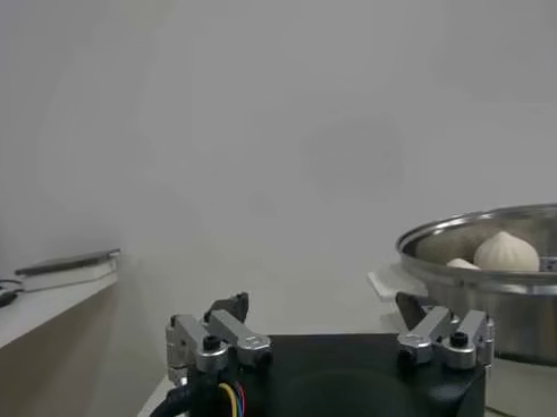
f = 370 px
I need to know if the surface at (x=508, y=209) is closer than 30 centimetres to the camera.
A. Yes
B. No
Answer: B
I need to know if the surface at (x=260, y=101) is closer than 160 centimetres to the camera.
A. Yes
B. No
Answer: A
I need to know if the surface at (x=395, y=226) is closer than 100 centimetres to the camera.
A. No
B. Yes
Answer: B
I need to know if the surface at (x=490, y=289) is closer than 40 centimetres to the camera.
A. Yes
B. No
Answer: A
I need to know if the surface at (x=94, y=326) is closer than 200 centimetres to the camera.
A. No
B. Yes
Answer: B
